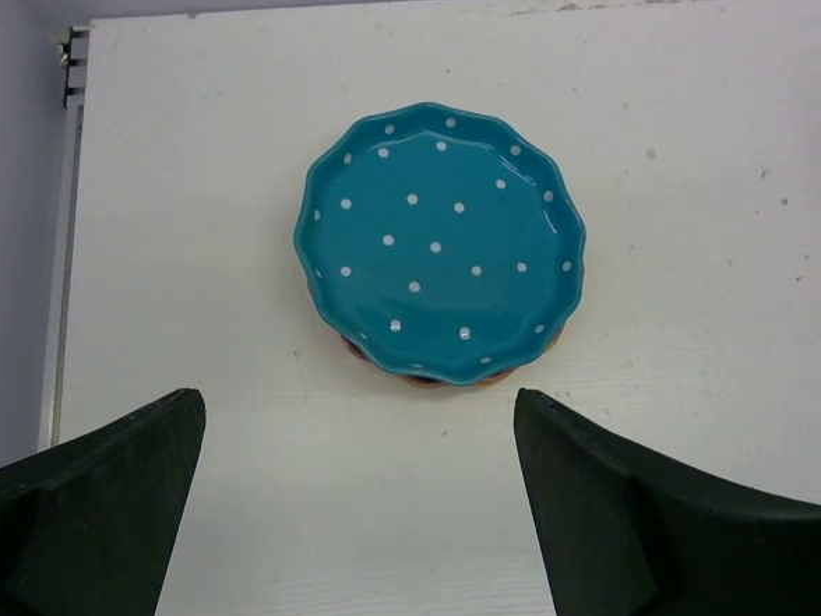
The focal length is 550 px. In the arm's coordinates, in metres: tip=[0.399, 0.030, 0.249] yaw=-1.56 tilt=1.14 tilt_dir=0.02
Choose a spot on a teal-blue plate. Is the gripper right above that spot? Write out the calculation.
Teal-blue plate: pixel (440, 232)
Going straight down, the gripper lands at: (379, 453)
Gap right in the image ~ 0.044 m
Gap up in the image ~ 0.144 m
Image right, in the arm's axes = (cos(yaw), sin(yaw)) = (cos(-1.56), sin(-1.56)) = (0.011, -1.000)
Image up, in the arm's axes = (-sin(yaw), cos(yaw)) = (1.000, 0.011)
Move = gap right * image right + gap up * image up = 0.044 * (0.011, -1.000) + 0.144 * (1.000, 0.011) = (0.144, -0.042) m
Goal = tip + move = (0.399, 0.030) + (0.144, -0.042) = (0.543, -0.012) m
Distance to move = sqrt(0.144**2 + (-0.042)**2) = 0.150 m
Lined up (within 0.02 m)? 0.150 >= 0.02, so no
